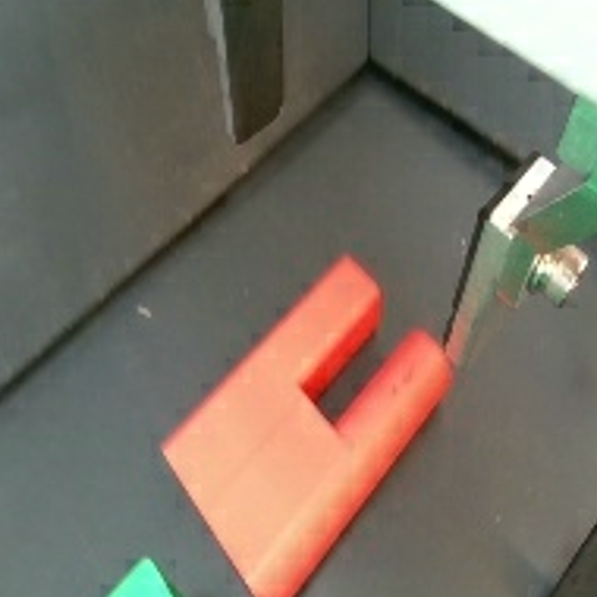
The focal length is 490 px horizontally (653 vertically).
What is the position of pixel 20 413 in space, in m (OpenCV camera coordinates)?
(-0.124, 0.039, 0.223)

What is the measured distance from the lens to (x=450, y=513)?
0.19 m

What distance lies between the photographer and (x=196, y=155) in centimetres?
26.0

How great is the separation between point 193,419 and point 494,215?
0.415 feet

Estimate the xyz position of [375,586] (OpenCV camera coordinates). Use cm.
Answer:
(2.9, 8.0, 18.0)

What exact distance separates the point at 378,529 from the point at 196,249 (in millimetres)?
141

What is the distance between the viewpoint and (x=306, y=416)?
0.19 meters

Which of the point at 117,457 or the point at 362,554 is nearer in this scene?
the point at 362,554

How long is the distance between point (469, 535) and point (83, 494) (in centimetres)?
15.6

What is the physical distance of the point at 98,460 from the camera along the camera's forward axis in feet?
0.69

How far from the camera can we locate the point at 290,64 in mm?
285

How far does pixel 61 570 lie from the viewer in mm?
191

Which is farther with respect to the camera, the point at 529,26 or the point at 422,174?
the point at 422,174

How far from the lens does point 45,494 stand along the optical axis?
0.672 ft

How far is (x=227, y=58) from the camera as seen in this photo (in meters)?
0.16

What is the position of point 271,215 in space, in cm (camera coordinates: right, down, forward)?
(-1.4, -3.4, 26.9)

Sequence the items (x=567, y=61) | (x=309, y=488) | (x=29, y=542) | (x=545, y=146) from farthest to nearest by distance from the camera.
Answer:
(x=545, y=146), (x=29, y=542), (x=309, y=488), (x=567, y=61)

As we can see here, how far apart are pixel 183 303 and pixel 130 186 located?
5.0cm

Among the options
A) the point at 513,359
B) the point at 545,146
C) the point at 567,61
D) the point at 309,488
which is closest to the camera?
the point at 567,61

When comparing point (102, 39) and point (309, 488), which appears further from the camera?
point (102, 39)

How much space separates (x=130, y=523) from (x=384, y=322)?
12.8 cm

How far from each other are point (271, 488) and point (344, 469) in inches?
1.04

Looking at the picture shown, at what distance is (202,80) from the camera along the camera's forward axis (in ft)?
0.85
